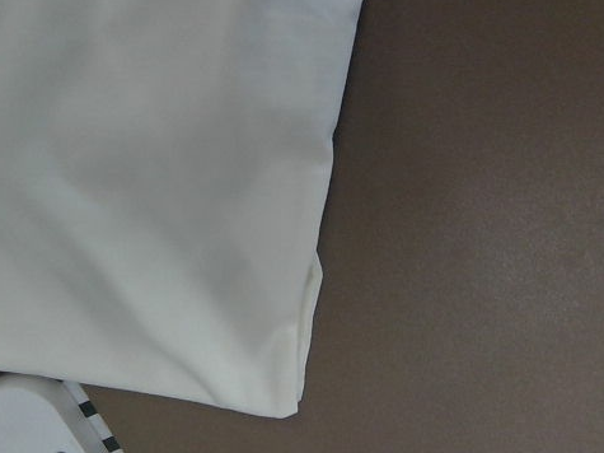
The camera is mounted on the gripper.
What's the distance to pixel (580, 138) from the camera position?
The camera is separated from pixel (580, 138) by 218mm.
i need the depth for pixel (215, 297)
Pixel (215, 297) is at a depth of 202mm.
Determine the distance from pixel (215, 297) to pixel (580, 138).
Straight-line distance, pixel (215, 297) to pixel (580, 138): 142mm.
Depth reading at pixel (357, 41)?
The range from the camera to pixel (357, 41) is 208mm.
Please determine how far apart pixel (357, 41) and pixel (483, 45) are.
The Euclidean distance from pixel (357, 41) to pixel (483, 45) measures 44mm.
